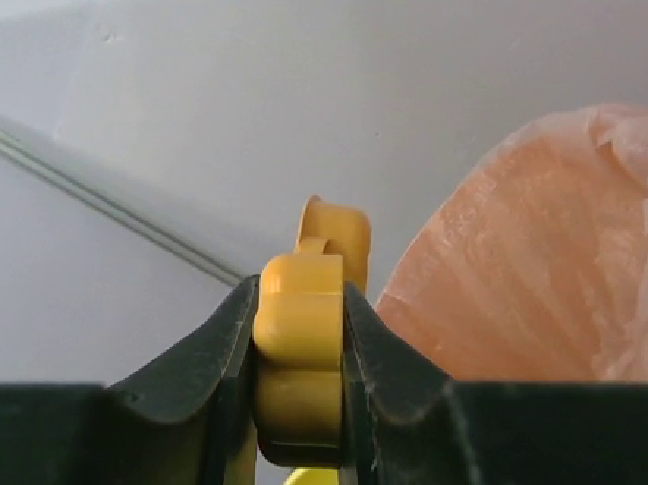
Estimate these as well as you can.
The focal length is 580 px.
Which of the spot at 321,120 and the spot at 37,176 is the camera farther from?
The spot at 37,176.
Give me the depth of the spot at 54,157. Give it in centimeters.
95.7 cm.
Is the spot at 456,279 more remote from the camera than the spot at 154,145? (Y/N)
N.
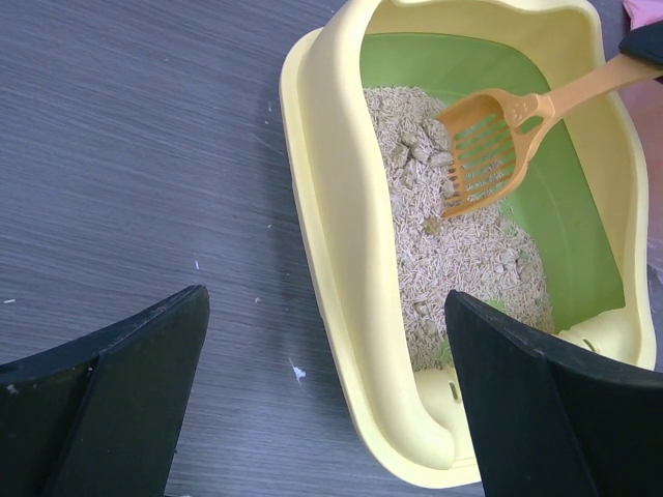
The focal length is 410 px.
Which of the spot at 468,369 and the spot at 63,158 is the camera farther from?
The spot at 63,158.
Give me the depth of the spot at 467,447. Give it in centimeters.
26.0 cm.
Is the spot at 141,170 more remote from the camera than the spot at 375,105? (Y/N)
N.
